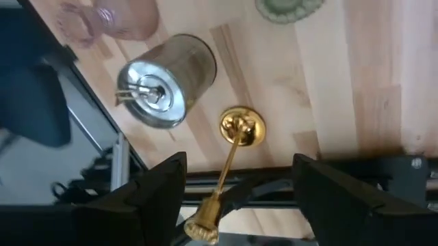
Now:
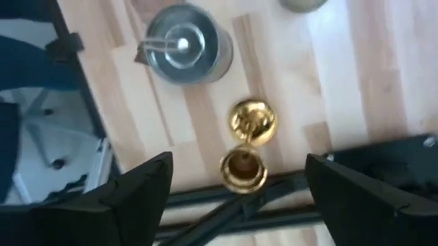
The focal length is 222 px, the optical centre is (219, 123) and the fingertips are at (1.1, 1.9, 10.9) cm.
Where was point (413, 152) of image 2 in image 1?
[399, 170]
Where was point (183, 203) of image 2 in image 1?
[195, 184]
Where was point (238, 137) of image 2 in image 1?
[229, 140]
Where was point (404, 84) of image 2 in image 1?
[404, 98]
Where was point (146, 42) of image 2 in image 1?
[120, 93]
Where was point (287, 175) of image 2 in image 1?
[275, 171]
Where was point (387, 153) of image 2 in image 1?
[374, 167]
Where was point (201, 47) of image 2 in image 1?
[171, 93]
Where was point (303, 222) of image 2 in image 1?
[294, 206]
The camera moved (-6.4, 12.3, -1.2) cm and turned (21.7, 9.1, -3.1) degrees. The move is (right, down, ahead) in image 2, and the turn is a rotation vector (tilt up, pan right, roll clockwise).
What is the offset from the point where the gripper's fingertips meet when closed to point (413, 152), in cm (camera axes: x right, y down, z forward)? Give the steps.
Same point in image 1: (399, 170)
Lens distortion: small
Corrected for the turn = (399, 170) rotated by (-21.7, -9.1, 3.1) degrees = (366, 269)
Disparity in y = 269 - 152 = 117 px
Pixels from centre = 269 - 123 = 146 px
Depth = (focal length * move down - pixels from centre * move ahead) / disparity = (222 * 12.3 - 146 * (-1.2)) / 117 = (2730.6 - (-175.2)) / 117 = 2905.8 / 117 = 24.8 cm
Right of the camera ≈ 22.0 cm
Down from the camera ≈ 3.3 cm
Offset = (right, down, depth) - fingertips = (22.0, 3.3, 24.8) - (1.1, 1.9, 10.9) = (20.9, 1.4, 13.9) cm
Between the fingers? no
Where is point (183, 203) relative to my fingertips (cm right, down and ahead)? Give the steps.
Same point in image 1: (195, 184)
Lens distortion: small
Corrected for the turn = (195, 184) rotated by (-21.7, -9.1, 3.1) degrees = (142, 292)
Disparity in y = 292 - 203 = 89 px
Pixels from centre = 292 - 123 = 169 px
Depth = (focal length * move down - pixels from centre * move ahead) / disparity = (222 * 12.3 - 169 * (-1.2)) / 89 = (2730.6 - (-202.8)) / 89 = 2933.4 / 89 = 33.0 cm
Right of the camera ≈ -5.5 cm
Down from the camera ≈ 12.0 cm
Offset = (right, down, depth) - fingertips = (-5.5, 12.0, 33.0) - (1.1, 1.9, 10.9) = (-6.6, 10.1, 22.1) cm
Between the fingers? no
